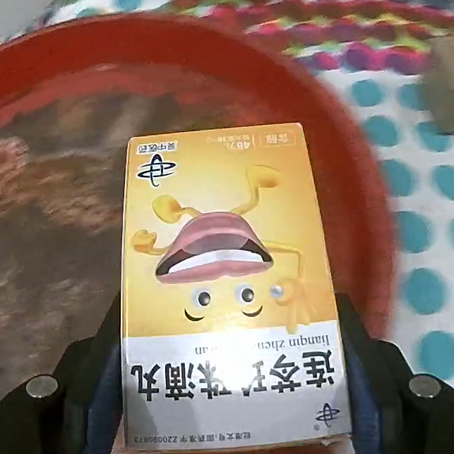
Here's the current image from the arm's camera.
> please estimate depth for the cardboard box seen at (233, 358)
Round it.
0.09 metres.
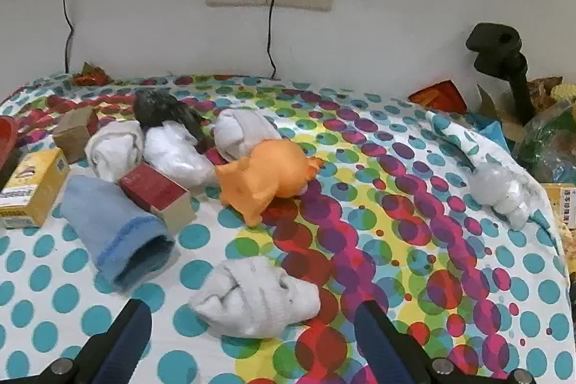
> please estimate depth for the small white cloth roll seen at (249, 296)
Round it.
0.17 metres.
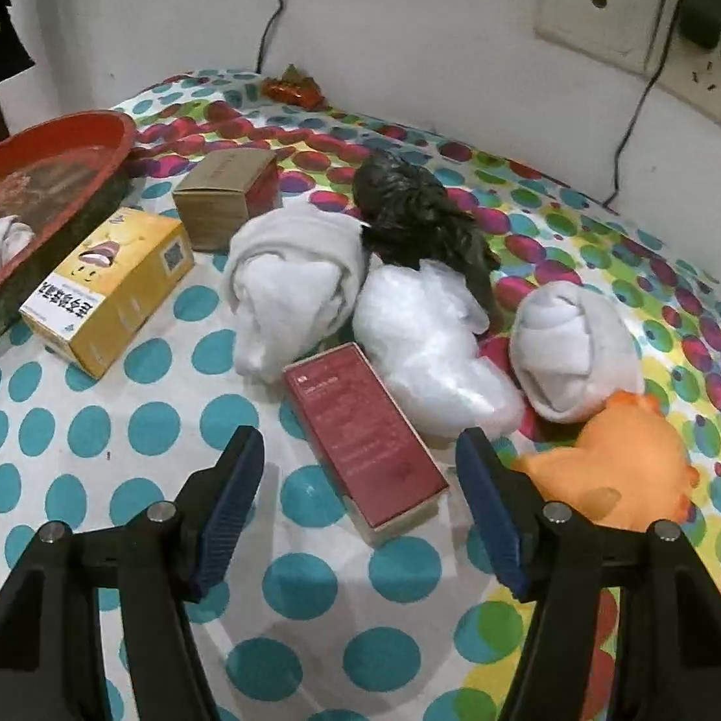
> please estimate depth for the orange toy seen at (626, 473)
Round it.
0.10 metres.
